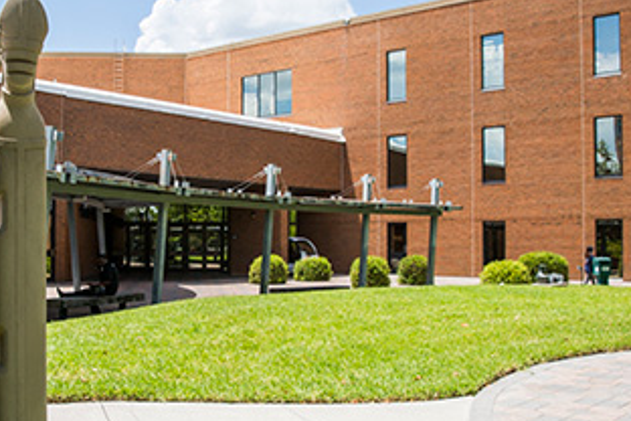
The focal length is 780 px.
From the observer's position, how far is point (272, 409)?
24.4ft

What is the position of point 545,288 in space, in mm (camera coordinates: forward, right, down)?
(19547, 5386, 1861)

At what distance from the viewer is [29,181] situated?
12.1 feet

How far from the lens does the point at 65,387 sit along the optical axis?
7604 millimetres

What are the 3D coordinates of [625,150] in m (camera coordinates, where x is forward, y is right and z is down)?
(32.09, 11.78, -2.28)

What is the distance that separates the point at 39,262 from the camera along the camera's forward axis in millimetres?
3745

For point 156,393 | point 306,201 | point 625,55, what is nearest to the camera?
point 156,393

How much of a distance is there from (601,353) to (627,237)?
21.5 m

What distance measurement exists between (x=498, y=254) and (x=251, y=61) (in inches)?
652

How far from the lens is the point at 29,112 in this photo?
378cm

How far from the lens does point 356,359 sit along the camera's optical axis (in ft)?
32.7

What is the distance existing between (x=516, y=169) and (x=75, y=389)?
2902cm

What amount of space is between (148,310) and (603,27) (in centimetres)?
2543

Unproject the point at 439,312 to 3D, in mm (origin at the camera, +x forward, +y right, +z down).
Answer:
(14309, 2166, 1816)

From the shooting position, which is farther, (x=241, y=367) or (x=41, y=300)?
(x=241, y=367)

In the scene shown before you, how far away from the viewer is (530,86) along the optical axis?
34.0 meters

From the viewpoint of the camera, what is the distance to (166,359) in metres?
9.24

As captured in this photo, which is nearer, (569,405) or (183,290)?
(569,405)

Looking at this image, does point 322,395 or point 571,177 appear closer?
point 322,395

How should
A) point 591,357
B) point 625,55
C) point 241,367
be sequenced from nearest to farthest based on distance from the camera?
point 241,367 < point 591,357 < point 625,55

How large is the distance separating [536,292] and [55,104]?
17.3m

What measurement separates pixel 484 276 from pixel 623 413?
19497 millimetres

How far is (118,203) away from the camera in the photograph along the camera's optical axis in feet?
78.1
